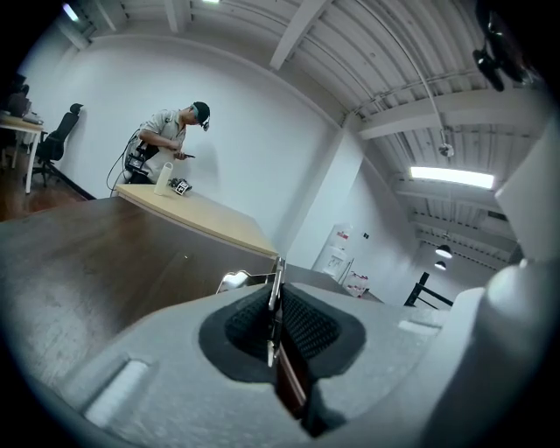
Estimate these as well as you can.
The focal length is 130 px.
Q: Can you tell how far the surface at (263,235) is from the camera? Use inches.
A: Approximately 40.6 in.
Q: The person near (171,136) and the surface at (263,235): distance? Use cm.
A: Approximately 111.4 cm.
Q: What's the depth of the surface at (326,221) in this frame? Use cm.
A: Approximately 175.8 cm.
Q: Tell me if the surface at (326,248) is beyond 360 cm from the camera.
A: No.
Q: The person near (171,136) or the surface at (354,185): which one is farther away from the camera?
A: The surface at (354,185).
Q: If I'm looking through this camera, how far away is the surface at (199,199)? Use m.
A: Approximately 1.123 m.
